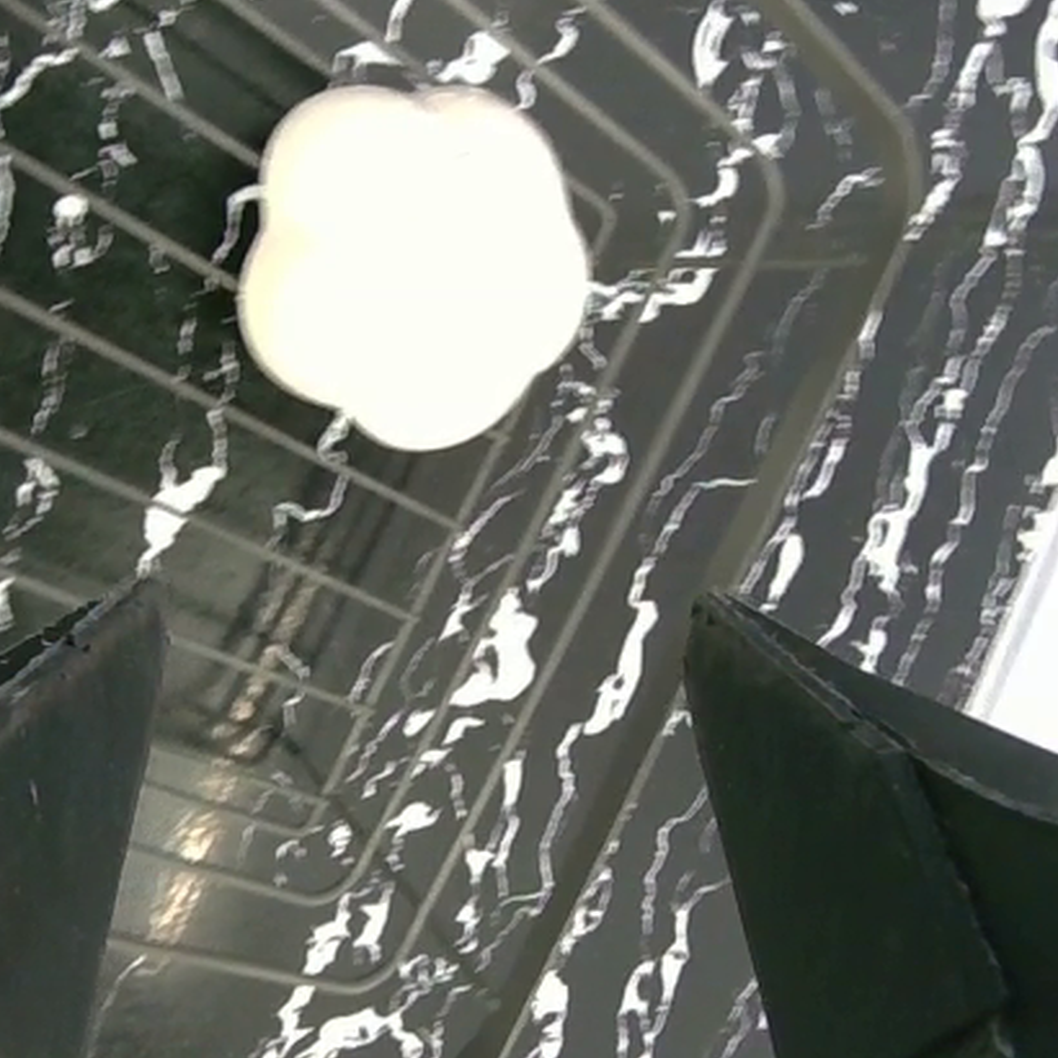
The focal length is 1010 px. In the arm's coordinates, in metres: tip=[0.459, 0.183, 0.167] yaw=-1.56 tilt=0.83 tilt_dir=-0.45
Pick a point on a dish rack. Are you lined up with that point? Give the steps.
Dish rack: pixel (230, 765)
Where the gripper would land if lowered vertically: (183, 480)
Error right in the image ≈ 0.012 m
Error up in the image ≈ -0.089 m
Image right, in the arm's axes = (cos(yaw), sin(yaw)) = (cos(-1.56), sin(-1.56)) = (0.011, -1.000)
Image up, in the arm's axes = (-sin(yaw), cos(yaw)) = (1.000, 0.011)
Move = error right * image right + error up * image up = 0.012 * (0.011, -1.000) + (-0.089) * (1.000, 0.011) = (-0.089, -0.013) m
New position = tip + move = (0.459, 0.183) + (-0.089, -0.013) = (0.370, 0.170) m
Distance to move = sqrt((-0.089)^2 + (-0.013)^2) = 0.090 m
Lined up (within 0.02 m)? 0.090 >= 0.02, so no
